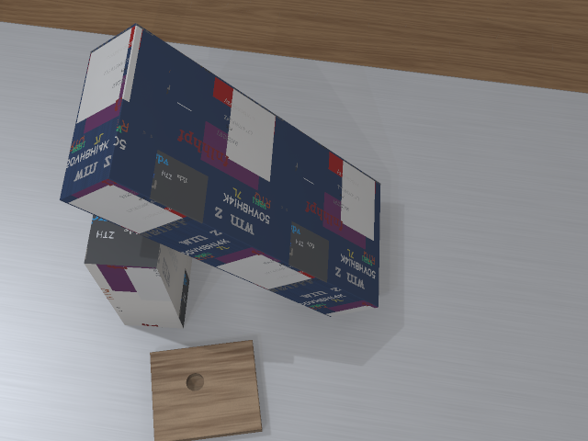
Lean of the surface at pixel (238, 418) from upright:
90°
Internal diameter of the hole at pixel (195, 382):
1.2 centimeters
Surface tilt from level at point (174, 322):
90°
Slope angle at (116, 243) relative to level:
0°
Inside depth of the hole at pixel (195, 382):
0.8 centimeters
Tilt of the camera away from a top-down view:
25°
